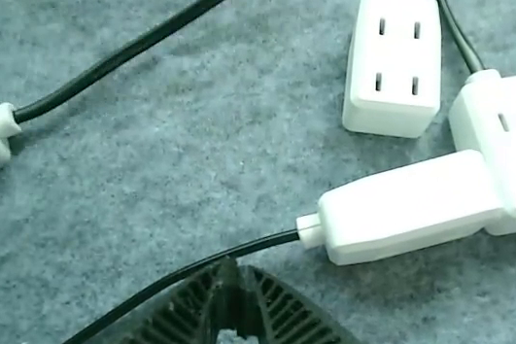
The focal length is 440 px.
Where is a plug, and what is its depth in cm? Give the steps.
Location: (393, 87)
Endpoints: (349, 56), (440, 65)
Size in pixels = √((440 − 349)² + (65 − 56)²) = 91 px
Physical size ≈ 3.0 cm
Depth = focal length × physical size ÷ size in pixels = 440 × 3.0 ÷ 91 = 14.5 cm
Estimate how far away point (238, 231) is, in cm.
15.1
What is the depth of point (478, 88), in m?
0.144
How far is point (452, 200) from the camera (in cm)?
12.3
